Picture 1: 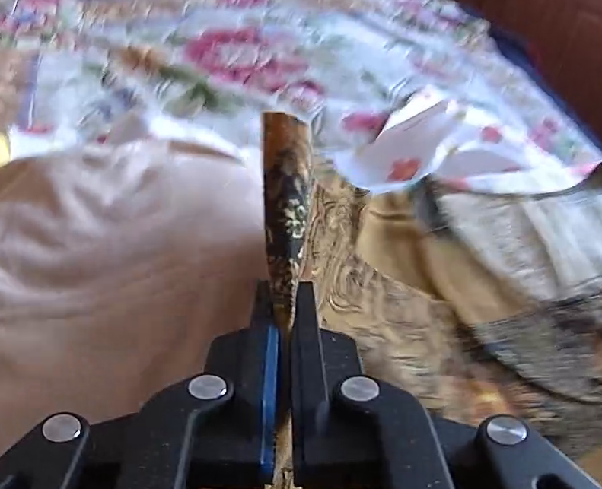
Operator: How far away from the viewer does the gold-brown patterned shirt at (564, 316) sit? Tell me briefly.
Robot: I'd say 9.3 inches.
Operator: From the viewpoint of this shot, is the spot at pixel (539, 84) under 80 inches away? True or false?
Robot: true
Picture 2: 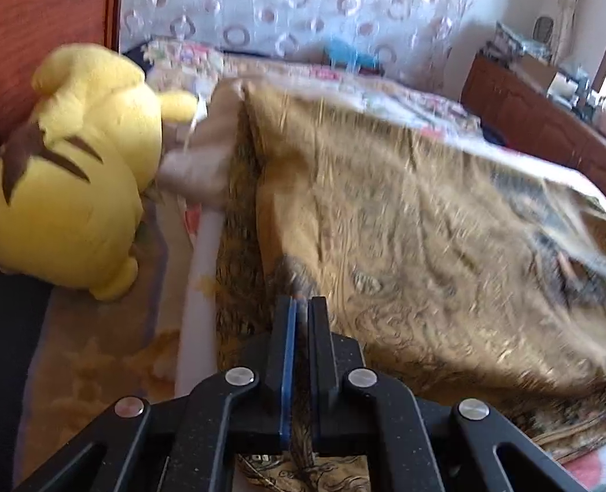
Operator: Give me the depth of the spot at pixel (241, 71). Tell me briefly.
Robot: Somewhere near 45.3 inches.
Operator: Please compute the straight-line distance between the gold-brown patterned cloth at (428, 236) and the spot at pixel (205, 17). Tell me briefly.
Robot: roughly 78.7 inches
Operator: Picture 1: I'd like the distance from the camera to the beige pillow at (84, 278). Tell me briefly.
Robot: 7.4 inches from the camera.
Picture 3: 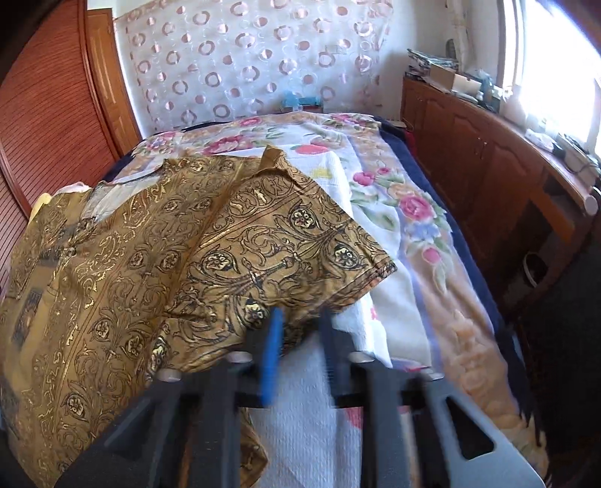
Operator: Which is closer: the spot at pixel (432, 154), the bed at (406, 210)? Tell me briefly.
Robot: The bed at (406, 210), by the look of it.
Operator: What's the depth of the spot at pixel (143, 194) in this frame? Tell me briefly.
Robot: The spot at pixel (143, 194) sits about 8.7 inches away.
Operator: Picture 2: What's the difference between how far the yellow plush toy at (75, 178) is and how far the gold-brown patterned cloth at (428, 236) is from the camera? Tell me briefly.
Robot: Estimated 4.0 inches.
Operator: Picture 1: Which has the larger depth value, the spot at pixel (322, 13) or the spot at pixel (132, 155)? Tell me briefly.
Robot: The spot at pixel (322, 13) is deeper.
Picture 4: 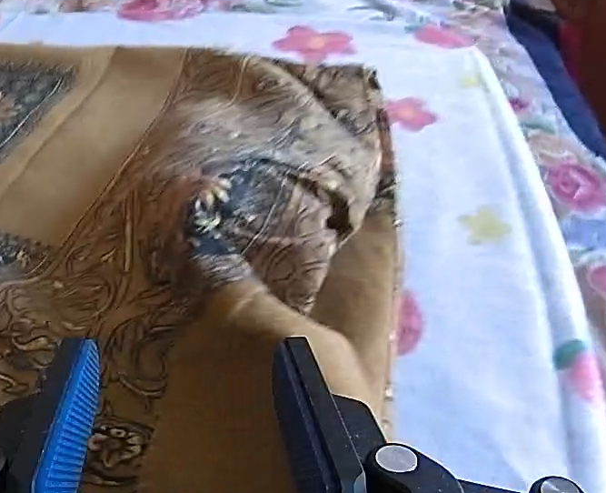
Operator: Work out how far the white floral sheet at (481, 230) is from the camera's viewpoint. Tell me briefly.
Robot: Around 9.3 inches.
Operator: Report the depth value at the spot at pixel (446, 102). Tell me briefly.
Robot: Roughly 12.2 inches.
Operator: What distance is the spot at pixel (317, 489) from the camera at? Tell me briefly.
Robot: Roughly 3.1 inches from the viewpoint.
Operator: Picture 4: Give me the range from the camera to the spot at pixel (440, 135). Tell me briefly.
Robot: About 11.2 inches.
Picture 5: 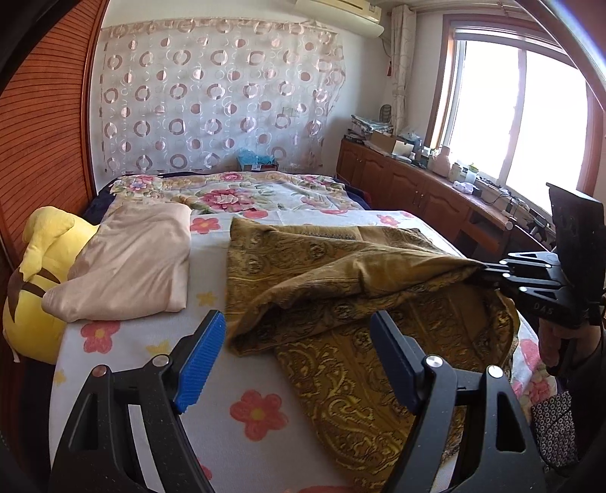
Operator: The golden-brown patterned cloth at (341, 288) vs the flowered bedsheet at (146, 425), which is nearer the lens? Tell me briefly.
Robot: It looks like the flowered bedsheet is nearer.
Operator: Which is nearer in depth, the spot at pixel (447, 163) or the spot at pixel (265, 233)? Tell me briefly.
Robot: Pretty sure it's the spot at pixel (265, 233).
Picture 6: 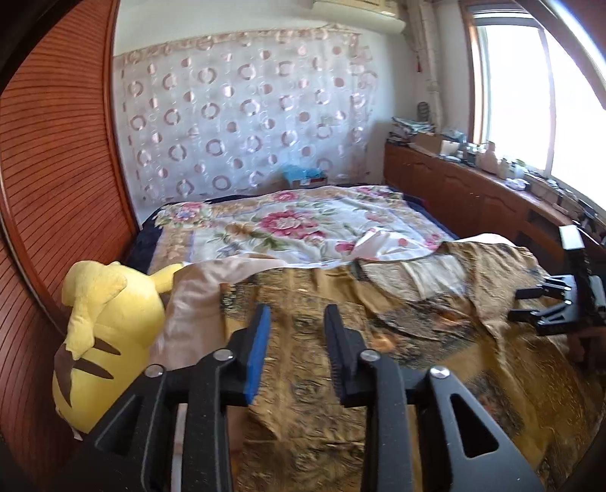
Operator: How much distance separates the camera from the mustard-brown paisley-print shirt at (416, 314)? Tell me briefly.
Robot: Roughly 9.9 inches from the viewpoint.
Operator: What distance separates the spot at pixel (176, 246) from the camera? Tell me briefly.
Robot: Roughly 32.6 inches from the viewpoint.
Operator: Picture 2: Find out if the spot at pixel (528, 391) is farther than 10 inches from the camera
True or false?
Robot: false
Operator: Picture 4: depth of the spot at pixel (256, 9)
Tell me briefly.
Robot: It's 41.2 inches away.
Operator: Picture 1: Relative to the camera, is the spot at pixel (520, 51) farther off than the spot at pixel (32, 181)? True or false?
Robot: true
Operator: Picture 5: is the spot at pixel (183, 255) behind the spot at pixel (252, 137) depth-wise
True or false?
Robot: false
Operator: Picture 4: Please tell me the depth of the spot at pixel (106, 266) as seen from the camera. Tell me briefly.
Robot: The camera is 7.6 inches from the spot at pixel (106, 266).
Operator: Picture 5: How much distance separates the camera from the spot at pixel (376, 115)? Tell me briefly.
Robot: It's roughly 81.2 inches from the lens.
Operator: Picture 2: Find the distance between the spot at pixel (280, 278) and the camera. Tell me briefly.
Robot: Close to 7.0 inches.
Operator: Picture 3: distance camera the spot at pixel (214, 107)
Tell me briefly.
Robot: That's 62.7 inches.
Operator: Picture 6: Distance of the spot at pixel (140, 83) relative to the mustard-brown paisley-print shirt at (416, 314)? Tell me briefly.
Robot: They're about 85.9 inches apart.
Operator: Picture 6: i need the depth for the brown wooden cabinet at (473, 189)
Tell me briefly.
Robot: The camera is 45.2 inches from the brown wooden cabinet at (473, 189).
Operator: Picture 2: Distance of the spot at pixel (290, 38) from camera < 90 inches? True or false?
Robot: true
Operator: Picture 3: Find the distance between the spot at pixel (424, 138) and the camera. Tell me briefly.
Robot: About 51.2 inches.
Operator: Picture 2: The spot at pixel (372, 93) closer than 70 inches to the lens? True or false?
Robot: true
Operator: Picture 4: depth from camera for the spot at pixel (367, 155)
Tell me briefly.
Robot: 9.7 inches or so.
